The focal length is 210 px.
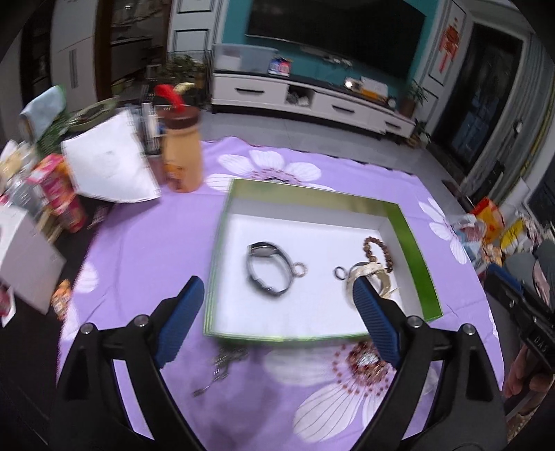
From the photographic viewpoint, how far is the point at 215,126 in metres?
1.474

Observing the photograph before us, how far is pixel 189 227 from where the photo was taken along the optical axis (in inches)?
11.85

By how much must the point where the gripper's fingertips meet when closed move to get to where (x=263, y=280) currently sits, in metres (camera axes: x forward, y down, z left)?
(0.139, 0.044, 0.019)

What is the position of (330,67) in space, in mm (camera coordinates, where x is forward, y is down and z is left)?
(1616, -1459, -509)

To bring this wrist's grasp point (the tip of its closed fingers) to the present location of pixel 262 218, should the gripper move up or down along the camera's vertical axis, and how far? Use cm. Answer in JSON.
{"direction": "up", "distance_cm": 3.7}

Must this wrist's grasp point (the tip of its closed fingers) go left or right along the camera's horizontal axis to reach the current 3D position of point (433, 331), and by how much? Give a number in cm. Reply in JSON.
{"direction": "right", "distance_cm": 6.1}

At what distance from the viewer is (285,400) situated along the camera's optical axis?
170 mm

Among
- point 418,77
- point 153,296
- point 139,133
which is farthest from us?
point 418,77

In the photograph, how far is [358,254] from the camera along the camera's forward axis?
1.073 feet

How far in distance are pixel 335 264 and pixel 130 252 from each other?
0.302 metres

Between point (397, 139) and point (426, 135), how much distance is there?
0.612 m

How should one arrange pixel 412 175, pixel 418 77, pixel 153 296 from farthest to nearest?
pixel 418 77 > pixel 412 175 > pixel 153 296

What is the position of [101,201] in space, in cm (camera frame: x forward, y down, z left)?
(29.2, -3.5, 32.4)

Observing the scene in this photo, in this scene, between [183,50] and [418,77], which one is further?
[418,77]

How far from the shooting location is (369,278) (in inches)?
11.61

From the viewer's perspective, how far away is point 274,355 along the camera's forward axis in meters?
0.207

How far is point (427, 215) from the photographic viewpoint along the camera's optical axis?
1.491ft

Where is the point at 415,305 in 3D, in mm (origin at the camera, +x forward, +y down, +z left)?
(244, 124, -199)

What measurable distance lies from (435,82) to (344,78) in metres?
1.231

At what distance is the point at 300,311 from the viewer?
24.9cm

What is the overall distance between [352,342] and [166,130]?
1.286 ft

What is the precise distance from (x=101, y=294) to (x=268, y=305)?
22.7 centimetres

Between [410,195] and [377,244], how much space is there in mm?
264

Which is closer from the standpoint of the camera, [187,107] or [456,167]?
[187,107]

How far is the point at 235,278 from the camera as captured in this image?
26.4cm

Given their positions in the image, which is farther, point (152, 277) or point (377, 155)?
point (377, 155)

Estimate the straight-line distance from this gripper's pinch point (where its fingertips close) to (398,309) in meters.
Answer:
0.076
